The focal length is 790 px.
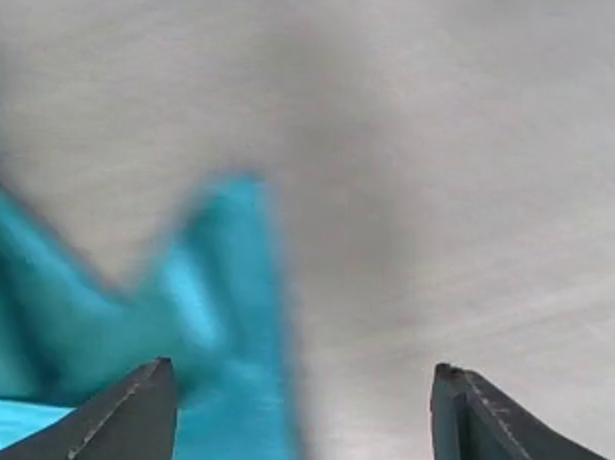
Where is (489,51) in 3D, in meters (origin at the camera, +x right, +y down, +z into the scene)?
(0.048, -0.047, 0.209)

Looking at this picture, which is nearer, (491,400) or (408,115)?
(491,400)

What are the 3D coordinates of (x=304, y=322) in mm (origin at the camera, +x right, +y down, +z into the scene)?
(-1, 27, 226)

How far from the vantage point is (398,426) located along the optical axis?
0.739 feet

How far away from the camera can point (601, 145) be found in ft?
0.680

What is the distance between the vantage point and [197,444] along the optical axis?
0.231 m

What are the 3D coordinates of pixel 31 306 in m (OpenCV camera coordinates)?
(-0.083, 0.023, 0.235)

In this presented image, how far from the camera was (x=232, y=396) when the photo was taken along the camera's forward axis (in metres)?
0.228

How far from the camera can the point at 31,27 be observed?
229 millimetres

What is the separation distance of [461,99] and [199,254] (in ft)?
0.275

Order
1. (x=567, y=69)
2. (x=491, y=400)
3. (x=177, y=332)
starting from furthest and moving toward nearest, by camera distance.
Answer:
(x=177, y=332) → (x=567, y=69) → (x=491, y=400)

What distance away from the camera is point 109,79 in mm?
227

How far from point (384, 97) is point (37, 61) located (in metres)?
0.100

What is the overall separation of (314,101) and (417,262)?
5.2 cm

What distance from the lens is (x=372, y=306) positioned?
0.729 ft

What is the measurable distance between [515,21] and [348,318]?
0.299ft

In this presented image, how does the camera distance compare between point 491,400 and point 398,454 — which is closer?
point 491,400

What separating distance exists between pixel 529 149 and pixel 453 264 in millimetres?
37

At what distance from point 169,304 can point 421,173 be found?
0.081m

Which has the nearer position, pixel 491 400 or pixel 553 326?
pixel 491 400

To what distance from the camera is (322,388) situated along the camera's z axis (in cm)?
22.8

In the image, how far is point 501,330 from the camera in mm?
217

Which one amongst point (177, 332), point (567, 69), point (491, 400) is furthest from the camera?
point (177, 332)
